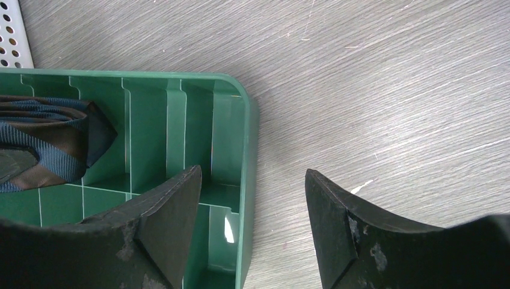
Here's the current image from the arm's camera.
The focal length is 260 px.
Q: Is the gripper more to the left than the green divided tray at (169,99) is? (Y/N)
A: N
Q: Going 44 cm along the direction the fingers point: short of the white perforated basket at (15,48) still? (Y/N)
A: N
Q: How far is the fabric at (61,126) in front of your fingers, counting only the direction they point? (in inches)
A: Something like 2 in.
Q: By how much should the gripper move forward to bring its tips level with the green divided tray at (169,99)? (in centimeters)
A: 16 cm.
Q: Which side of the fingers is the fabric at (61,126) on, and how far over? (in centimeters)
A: 15 cm left to line up with the fabric at (61,126).
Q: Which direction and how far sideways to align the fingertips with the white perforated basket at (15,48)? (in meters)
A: It's 0.31 m left.
